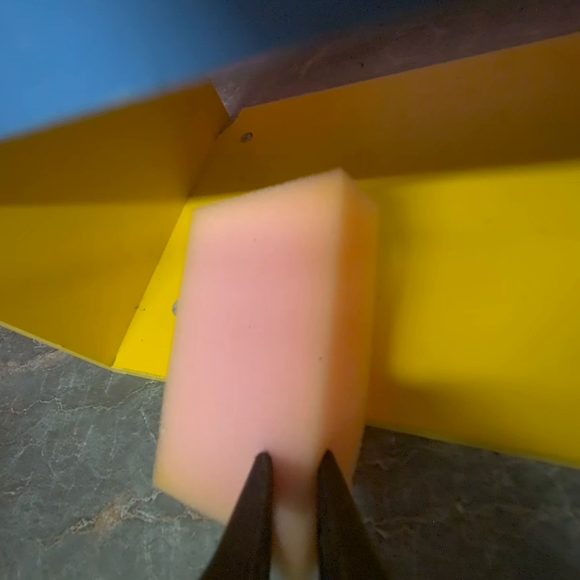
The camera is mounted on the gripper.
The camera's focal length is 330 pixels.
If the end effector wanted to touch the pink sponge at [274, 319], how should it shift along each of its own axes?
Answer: Left by 0.3 cm, up by 3.2 cm, forward by 2.4 cm.
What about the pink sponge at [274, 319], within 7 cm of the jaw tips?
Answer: Yes.
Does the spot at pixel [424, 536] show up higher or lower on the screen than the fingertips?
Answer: Lower.
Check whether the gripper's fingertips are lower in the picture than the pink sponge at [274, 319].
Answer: Yes.
